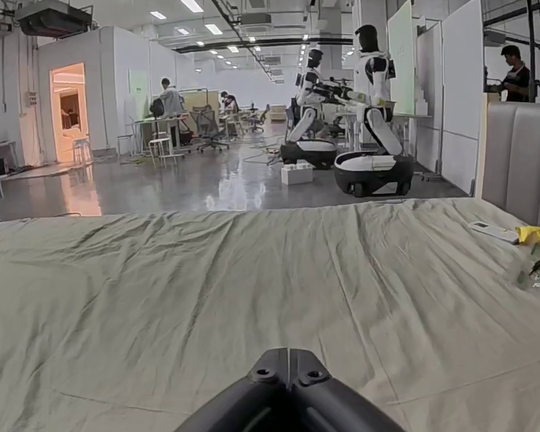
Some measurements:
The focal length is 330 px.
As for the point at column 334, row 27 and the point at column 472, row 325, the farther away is the point at column 334, row 27.
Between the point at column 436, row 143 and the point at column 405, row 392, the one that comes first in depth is the point at column 405, row 392.
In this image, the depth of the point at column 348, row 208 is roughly 39 inches.
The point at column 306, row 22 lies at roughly 260 inches from the camera.
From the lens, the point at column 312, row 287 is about 23 inches away.
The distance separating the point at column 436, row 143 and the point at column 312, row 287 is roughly 130 inches.
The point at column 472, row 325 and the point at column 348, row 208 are 24 inches apart.
